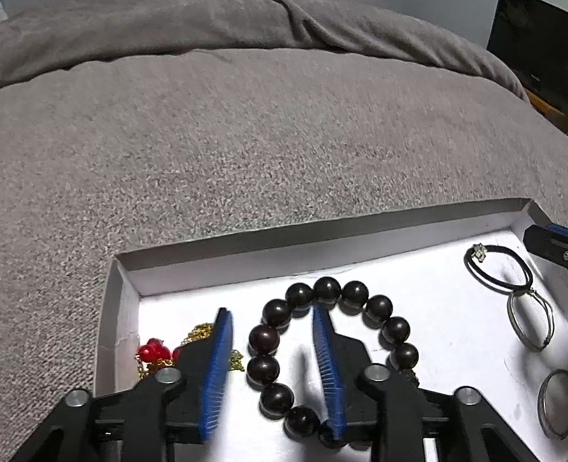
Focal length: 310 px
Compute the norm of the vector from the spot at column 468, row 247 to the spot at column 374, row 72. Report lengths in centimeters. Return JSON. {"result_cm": 40.8}
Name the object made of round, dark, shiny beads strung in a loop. A beaded bracelet
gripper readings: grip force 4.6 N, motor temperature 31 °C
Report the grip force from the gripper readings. The grip force is 4.6 N.
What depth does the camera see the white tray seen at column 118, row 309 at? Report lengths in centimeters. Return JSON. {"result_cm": 12.4}
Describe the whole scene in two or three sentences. A shallow box with a white inside and grey sides sits against grey fabric, holding a loop of dark beads, a red and gold piece, and some thin rings or bands. Black gripper fingers with blue strips reach in from the bottom of the view. A dark object is partly visible in the top right corner.
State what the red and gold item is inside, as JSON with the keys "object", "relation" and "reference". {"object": "red and gold item", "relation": "in", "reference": "white and grey box"}
